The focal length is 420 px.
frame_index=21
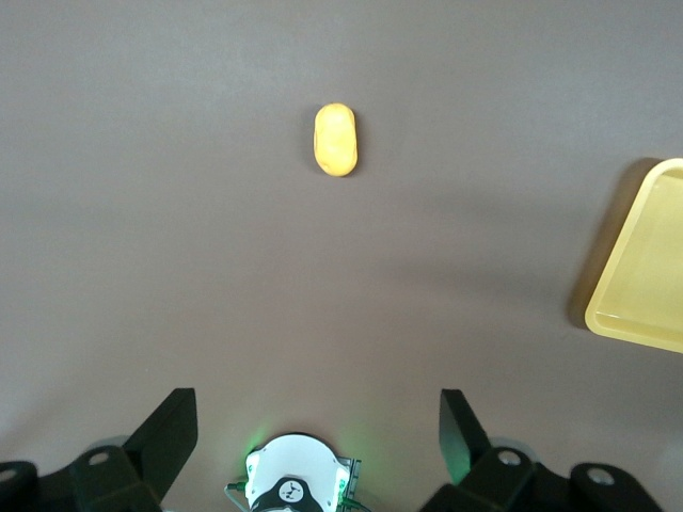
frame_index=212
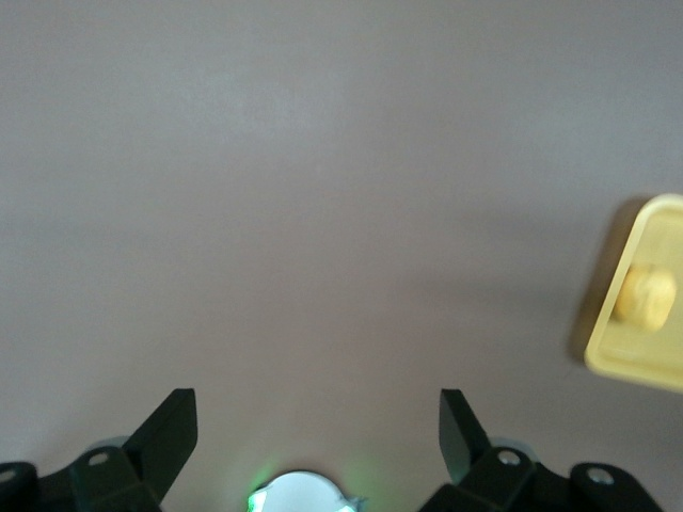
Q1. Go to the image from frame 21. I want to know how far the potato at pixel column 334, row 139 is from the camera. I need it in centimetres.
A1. around 51.1 cm

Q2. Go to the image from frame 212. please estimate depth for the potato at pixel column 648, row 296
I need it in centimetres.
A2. around 55.0 cm

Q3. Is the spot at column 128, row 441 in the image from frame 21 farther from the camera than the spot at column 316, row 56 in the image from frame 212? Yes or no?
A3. no

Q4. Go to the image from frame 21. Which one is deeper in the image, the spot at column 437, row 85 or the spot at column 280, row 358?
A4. the spot at column 280, row 358

